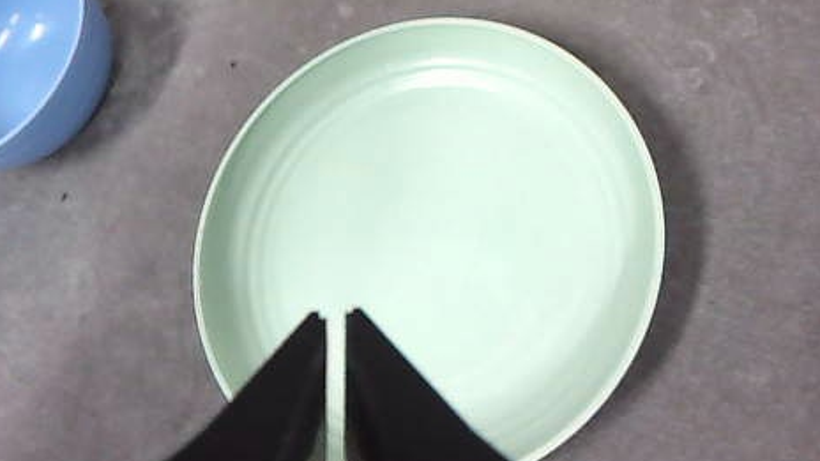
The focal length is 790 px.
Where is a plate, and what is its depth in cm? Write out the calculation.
Position in the image: (433, 237)
Edges: (192, 274), (663, 222)
Size in pixels = sqrt((663 - 192)^2 + (274 - 222)^2) = 474 px
True size ≈ 19.6 cm
Distance from the camera = focal length * true size / size in pixels = 790 * 19.6 / 474 = 32.7 cm
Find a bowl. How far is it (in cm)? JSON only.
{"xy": [2, 59], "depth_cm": 49.5}
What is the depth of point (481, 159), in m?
0.347
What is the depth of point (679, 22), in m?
0.339
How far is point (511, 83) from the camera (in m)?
0.348
